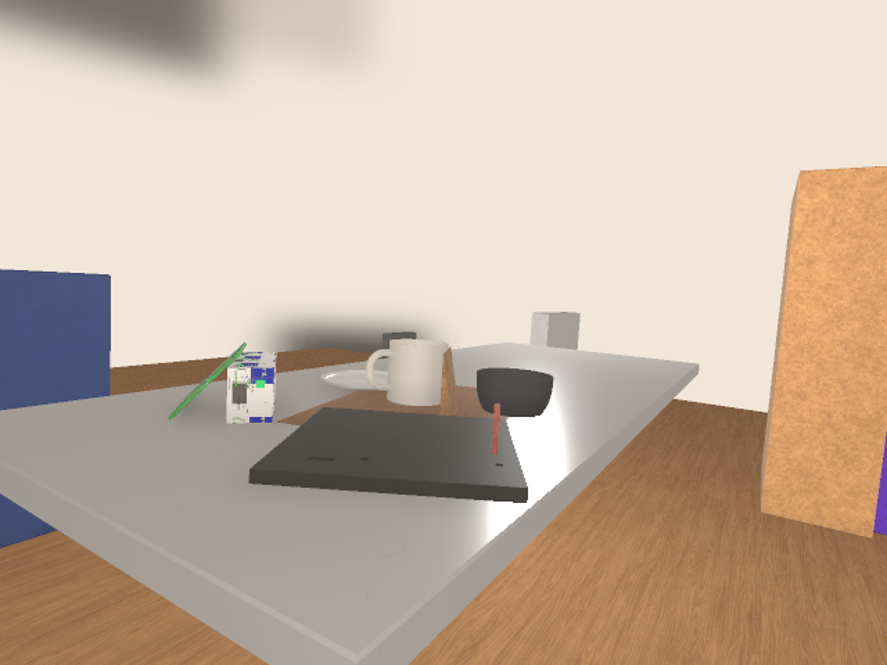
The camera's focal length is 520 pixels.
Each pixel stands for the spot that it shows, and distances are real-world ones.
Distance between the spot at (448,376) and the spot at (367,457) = 21 centimeters
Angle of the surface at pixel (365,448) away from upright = 90°
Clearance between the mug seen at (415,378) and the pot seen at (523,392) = 4 centimeters
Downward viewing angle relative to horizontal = 5°
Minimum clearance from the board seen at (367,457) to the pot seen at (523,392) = 6 centimeters
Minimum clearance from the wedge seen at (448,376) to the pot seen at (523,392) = 3 centimeters
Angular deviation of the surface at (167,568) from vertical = 0°
